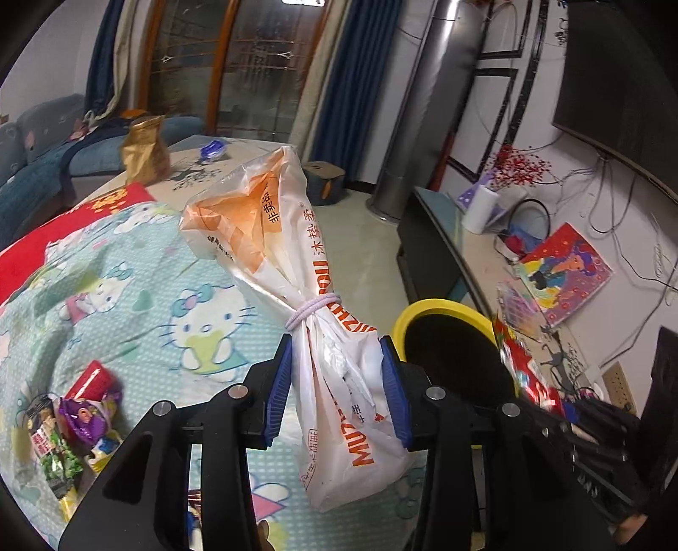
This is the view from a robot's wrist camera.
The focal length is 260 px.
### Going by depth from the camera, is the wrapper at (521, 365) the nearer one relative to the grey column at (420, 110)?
yes

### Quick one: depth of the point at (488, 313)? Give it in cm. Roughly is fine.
approximately 61 centimeters

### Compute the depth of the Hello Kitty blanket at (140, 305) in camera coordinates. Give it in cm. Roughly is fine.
approximately 22 centimeters

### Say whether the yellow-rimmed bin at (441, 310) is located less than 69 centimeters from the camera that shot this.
yes

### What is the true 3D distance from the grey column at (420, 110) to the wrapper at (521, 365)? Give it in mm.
approximately 1720 millimeters

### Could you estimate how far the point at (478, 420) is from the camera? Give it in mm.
approximately 63 millimeters

